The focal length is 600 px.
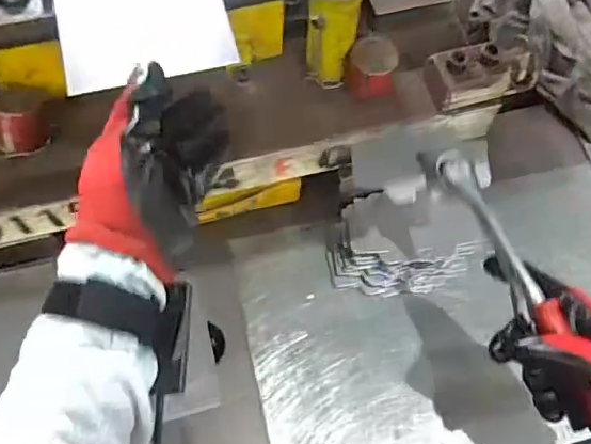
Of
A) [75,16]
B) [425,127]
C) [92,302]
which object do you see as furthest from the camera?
[425,127]

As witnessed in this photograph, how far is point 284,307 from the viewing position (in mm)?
572

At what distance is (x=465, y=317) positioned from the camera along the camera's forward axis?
57.3cm

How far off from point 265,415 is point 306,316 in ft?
0.322

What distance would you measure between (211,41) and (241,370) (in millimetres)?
290

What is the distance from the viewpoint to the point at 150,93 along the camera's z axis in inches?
14.55

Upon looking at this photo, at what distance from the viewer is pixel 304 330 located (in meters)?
0.566

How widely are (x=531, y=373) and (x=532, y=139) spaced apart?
383 millimetres

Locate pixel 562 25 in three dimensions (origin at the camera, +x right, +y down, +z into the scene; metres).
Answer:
(0.300, -0.221, 0.662)

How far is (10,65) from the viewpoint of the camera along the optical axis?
46.3 centimetres

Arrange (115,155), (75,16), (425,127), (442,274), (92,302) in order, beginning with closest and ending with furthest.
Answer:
1. (92,302)
2. (115,155)
3. (75,16)
4. (425,127)
5. (442,274)

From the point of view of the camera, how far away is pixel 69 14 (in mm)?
438

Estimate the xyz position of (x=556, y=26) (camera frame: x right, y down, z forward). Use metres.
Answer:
(0.296, -0.222, 0.668)

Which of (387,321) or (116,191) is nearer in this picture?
(116,191)

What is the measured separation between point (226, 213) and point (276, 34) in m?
0.172

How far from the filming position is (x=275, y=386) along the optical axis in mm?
540

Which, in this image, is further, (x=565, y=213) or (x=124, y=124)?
(x=565, y=213)

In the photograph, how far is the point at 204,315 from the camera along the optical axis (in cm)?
56.1

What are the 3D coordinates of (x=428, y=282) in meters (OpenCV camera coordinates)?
(0.130, 0.059, 0.582)

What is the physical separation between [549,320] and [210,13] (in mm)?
328

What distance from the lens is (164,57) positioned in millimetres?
428

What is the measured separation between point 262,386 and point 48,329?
0.261m

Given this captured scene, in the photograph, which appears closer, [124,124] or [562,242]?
[124,124]
